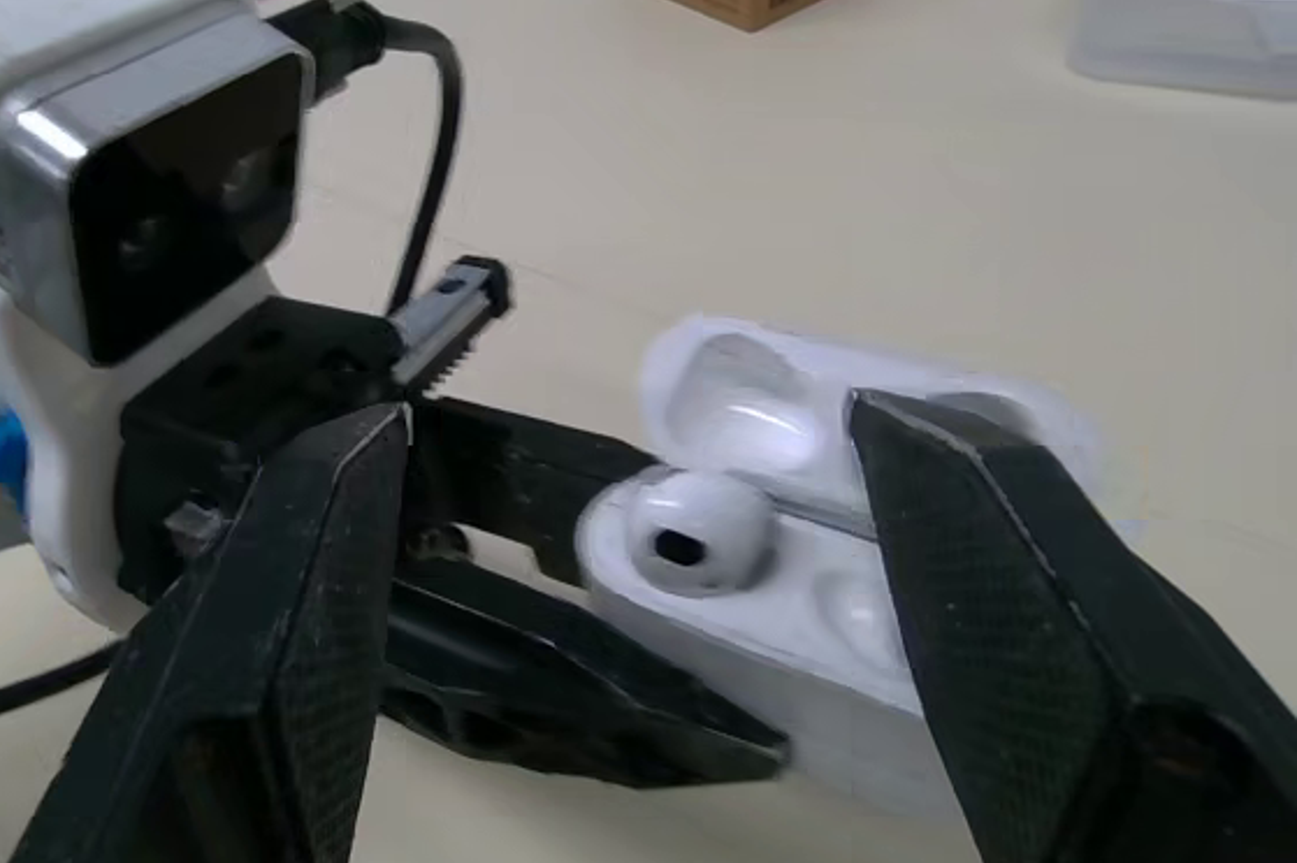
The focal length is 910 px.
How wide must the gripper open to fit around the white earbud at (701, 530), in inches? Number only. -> 0.6
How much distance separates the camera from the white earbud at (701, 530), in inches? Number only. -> 3.9
